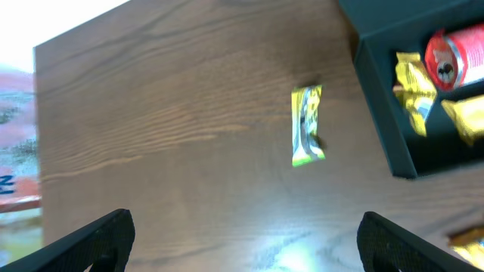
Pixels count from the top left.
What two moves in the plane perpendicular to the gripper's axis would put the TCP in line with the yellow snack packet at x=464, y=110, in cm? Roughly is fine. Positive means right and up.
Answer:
[+28, -3]
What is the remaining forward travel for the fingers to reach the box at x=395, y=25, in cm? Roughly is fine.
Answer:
25
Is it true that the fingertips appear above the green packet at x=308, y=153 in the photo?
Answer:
no
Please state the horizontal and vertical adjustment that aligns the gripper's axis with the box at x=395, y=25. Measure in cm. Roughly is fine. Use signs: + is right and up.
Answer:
[+18, +6]
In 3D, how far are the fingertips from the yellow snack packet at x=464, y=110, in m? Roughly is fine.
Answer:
0.35
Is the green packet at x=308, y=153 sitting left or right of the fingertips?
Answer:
right
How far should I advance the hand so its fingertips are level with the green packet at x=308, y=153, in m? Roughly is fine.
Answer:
0.24
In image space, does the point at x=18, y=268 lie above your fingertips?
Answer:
no
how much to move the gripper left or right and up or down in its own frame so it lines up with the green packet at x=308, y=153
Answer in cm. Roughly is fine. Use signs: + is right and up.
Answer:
[+9, -11]
